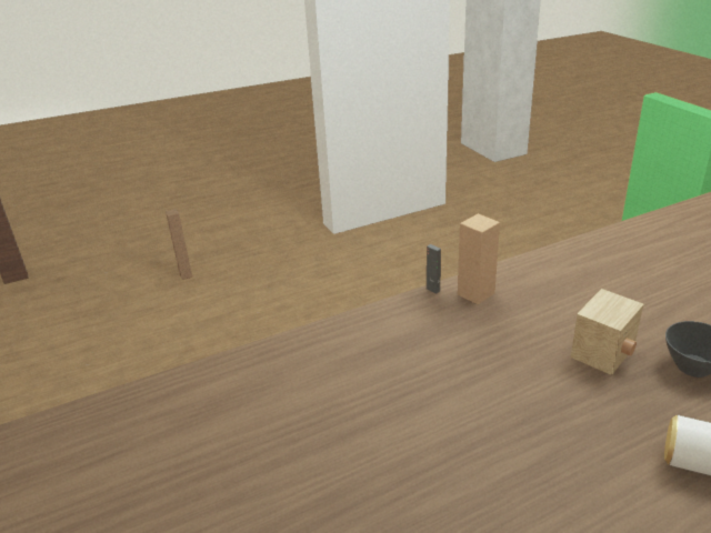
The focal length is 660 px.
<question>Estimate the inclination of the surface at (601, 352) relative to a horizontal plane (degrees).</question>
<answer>90</answer>
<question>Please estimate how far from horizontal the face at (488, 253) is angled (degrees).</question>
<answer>90</answer>
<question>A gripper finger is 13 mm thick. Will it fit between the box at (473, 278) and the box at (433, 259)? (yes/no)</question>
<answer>yes</answer>
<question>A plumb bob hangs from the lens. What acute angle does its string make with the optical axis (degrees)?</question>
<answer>59</answer>
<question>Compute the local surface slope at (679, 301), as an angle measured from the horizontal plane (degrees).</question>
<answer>0</answer>
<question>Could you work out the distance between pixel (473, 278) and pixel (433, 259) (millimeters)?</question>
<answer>66</answer>
